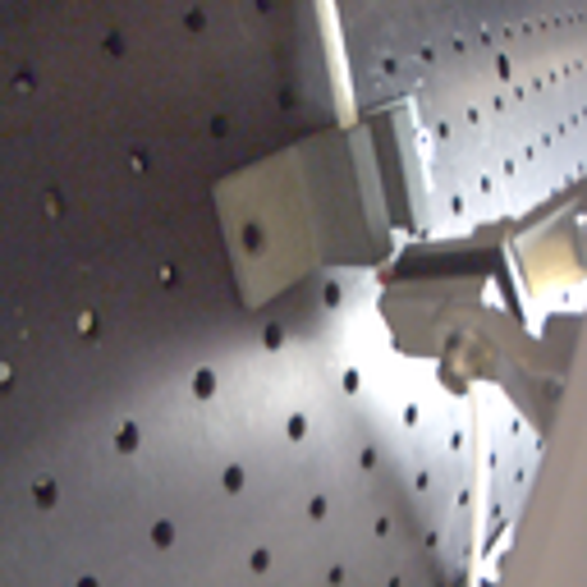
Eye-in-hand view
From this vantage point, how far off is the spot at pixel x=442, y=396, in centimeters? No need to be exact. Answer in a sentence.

The spot at pixel x=442, y=396 is at a depth of 20 cm.

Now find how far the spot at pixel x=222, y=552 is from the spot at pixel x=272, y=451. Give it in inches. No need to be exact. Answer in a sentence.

The real-world distance between the spot at pixel x=272, y=451 and the spot at pixel x=222, y=552 is approximately 1 in.

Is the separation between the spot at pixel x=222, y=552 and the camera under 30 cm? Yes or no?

Yes

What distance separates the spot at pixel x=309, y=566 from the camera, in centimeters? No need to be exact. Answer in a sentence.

Relative to the camera, the spot at pixel x=309, y=566 sits at a depth of 16 cm.

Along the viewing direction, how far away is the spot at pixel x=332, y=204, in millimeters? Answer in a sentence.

Looking through the camera, the spot at pixel x=332, y=204 is about 137 mm away.

